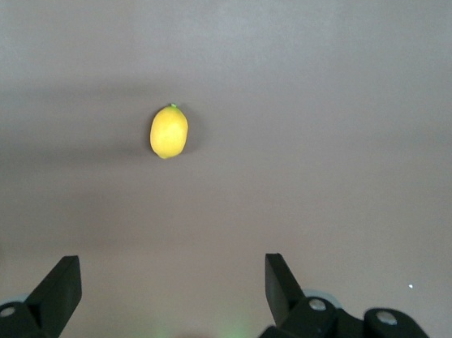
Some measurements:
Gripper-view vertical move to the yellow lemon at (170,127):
up
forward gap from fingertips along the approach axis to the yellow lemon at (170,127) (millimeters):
344
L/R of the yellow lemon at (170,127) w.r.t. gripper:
left
